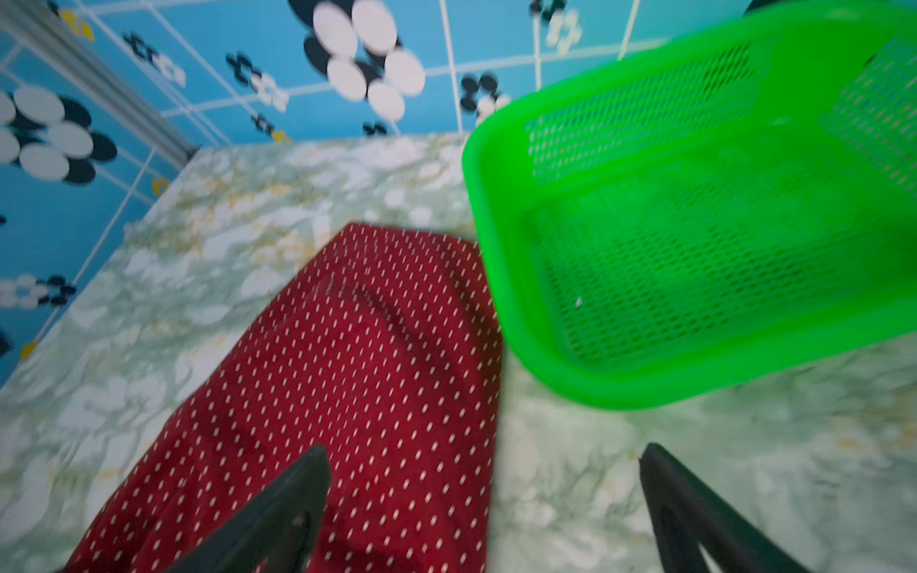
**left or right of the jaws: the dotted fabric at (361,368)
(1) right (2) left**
(2)

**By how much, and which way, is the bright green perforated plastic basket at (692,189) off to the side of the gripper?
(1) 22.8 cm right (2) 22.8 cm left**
(1)

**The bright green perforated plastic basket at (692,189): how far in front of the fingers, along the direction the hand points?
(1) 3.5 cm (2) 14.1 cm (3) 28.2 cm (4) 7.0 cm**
(3)

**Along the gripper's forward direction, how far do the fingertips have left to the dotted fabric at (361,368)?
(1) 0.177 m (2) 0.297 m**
(1)

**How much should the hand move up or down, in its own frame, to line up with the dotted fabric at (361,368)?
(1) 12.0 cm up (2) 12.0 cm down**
(2)

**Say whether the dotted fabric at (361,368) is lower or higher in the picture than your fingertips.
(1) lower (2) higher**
(2)

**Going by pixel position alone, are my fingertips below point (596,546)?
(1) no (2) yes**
(1)

